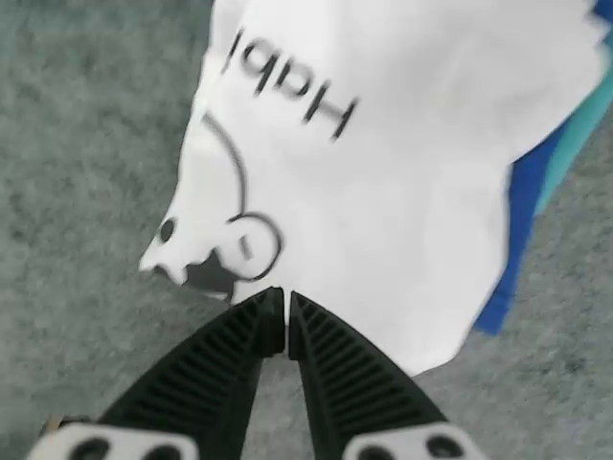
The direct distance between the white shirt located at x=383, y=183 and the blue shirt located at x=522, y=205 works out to 57 millimetres.
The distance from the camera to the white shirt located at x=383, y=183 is 183 millimetres.
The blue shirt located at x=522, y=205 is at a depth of 177 millimetres.
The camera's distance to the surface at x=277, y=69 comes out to 170 millimetres.
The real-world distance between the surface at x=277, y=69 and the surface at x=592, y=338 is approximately 247 millimetres.
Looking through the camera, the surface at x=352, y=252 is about 183 millimetres away.
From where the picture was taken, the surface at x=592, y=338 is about 267 millimetres away.
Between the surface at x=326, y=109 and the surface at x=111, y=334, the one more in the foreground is the surface at x=326, y=109.
